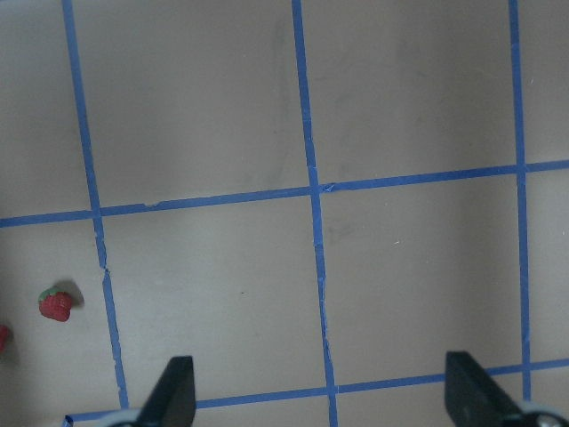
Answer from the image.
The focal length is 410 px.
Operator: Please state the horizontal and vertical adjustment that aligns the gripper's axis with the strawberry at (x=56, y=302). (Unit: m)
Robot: left 0.258 m, down 0.064 m
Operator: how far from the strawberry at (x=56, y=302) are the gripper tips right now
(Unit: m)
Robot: 0.378 m
